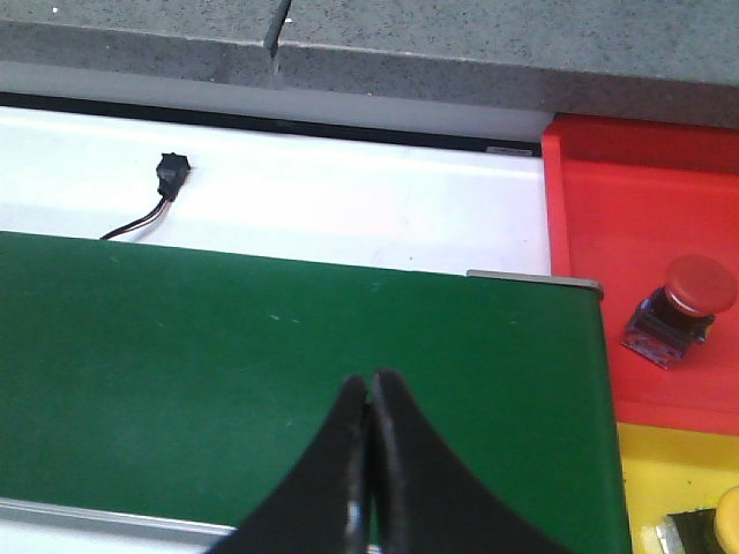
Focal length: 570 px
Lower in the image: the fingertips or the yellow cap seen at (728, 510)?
the yellow cap seen at (728, 510)

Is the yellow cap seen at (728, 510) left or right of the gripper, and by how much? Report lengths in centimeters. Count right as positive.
16

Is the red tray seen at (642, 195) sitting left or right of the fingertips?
right

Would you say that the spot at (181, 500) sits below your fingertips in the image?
yes

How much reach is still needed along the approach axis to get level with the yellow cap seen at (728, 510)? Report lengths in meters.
0.11

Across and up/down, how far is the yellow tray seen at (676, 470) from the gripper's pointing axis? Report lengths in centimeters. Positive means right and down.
18, 16

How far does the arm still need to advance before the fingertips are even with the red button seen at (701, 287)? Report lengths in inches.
8

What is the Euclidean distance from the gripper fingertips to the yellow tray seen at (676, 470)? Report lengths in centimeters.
30

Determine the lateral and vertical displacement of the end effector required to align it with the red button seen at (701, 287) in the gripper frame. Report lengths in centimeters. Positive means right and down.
18, 5

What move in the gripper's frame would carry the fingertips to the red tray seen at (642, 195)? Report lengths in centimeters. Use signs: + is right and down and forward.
22, 4, 36

